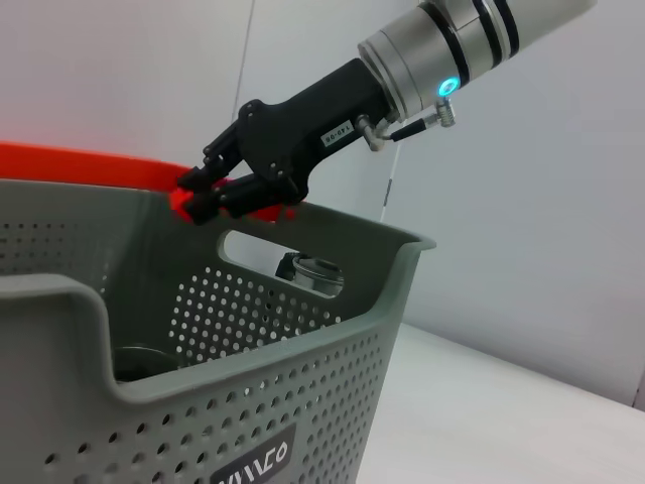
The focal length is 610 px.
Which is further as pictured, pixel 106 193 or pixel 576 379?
pixel 576 379

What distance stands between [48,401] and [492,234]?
0.780m

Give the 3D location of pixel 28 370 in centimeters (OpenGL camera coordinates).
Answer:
(-6.9, -3.0, -15.0)

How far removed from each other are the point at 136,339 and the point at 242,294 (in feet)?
0.308

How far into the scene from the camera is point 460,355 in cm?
80.9

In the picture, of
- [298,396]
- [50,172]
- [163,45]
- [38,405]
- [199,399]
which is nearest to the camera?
[38,405]

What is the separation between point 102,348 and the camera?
158 millimetres

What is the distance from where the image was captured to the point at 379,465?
0.481m

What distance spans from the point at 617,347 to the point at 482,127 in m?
0.344

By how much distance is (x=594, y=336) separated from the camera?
2.677 ft

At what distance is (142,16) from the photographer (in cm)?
48.1

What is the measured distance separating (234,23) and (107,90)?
15.9cm

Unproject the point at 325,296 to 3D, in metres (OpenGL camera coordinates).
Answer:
(0.006, -0.037, -0.442)

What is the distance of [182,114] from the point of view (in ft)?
1.791

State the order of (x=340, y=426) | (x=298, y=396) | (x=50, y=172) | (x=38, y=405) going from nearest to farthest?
(x=38, y=405), (x=298, y=396), (x=340, y=426), (x=50, y=172)

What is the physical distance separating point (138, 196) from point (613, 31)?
2.142 feet

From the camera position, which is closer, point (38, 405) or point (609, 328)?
point (38, 405)

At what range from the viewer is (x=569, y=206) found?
0.824 metres

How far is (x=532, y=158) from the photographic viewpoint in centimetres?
84.3

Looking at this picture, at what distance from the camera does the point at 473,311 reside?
34.80 inches

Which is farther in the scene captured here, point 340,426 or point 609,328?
point 609,328

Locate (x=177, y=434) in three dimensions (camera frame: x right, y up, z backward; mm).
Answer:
(-46, -62, -204)

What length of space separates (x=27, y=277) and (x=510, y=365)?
0.767 metres
